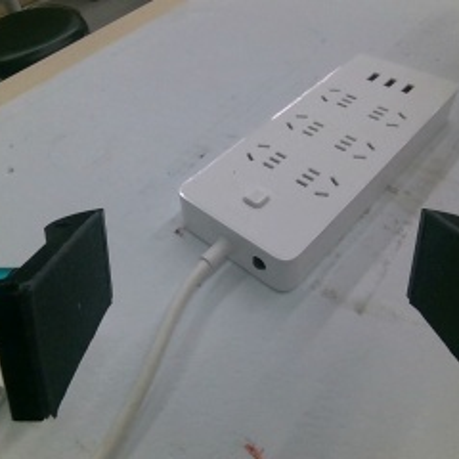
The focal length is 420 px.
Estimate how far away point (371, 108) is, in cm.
29.2
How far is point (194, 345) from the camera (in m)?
0.216
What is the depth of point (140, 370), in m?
0.207
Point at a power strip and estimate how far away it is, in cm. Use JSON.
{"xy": [278, 197], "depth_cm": 24.0}
